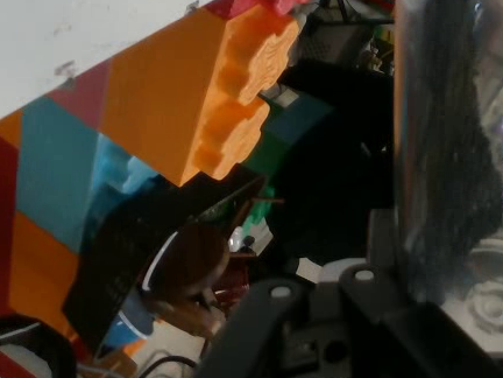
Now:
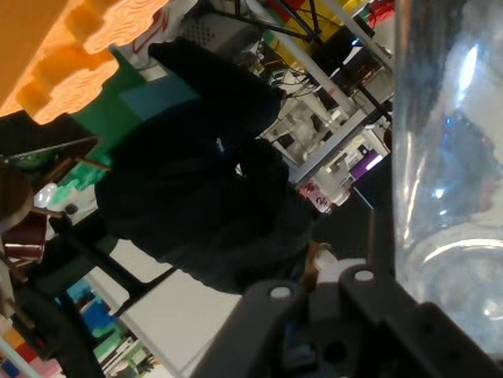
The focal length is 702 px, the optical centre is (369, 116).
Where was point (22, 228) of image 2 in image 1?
[227, 275]
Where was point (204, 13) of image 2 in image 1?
[315, 28]
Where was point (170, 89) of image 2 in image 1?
[306, 109]
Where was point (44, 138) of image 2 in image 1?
[223, 190]
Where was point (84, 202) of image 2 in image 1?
[257, 231]
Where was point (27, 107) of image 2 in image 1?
[204, 169]
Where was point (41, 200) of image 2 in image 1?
[232, 244]
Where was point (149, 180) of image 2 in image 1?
[313, 198]
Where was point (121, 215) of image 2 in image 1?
[298, 236]
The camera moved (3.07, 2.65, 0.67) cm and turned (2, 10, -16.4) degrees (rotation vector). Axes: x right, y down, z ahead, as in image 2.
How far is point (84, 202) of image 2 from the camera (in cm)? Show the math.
Match in image 1: (257, 231)
Lens distortion: small
With the camera's turn undone = (257, 231) rotated by (-2, -10, 16.4) degrees = (93, 206)
Shift in x = 93 - 84 = 9 px, too small to triangulate
Depth ≈ 324.3 cm
